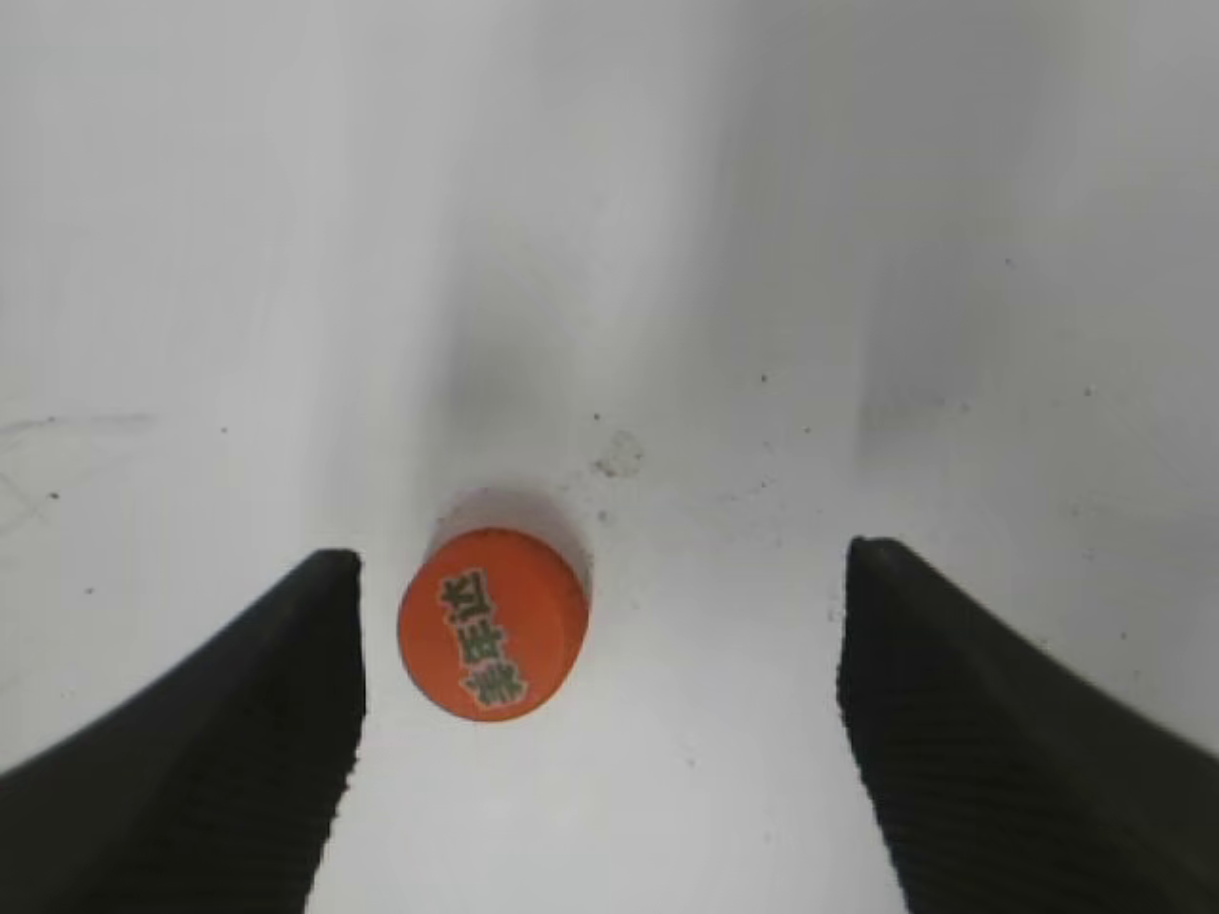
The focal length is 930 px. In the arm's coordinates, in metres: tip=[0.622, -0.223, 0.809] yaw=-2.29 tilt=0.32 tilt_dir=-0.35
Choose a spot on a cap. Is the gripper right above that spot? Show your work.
Cap: at (492, 625)
Spot straight below the gripper: (624, 550)
Offset right in the image: about -0.022 m
Offset up in the image: about -0.011 m
Image right, in the arm's axes = (cos(yaw), sin(yaw)) = (cos(-2.29), sin(-2.29)) = (-0.659, -0.752)
Image up, in the arm's axes = (-sin(yaw), cos(yaw)) = (0.752, -0.659)
Move = offset right * image right + offset up * image up = -0.022 * (-0.659, -0.752) + (-0.011) * (0.752, -0.659) = (0.006, 0.024) m
Goal = tip + move = (0.622, -0.223) + (0.006, 0.024) = (0.628, -0.199) m
Length of the move = sqrt(0.006^2 + 0.024^2) = 0.025 m
Lined up (within 0.02 m)? 0.025 >= 0.02, so no
